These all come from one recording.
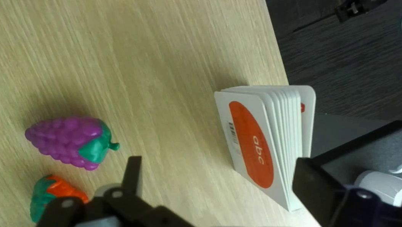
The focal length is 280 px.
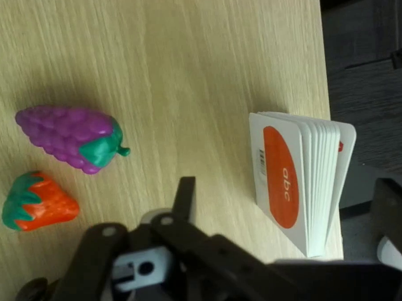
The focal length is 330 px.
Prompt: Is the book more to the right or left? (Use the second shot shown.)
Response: Right.

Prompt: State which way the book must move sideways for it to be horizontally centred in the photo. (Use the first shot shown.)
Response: Left.

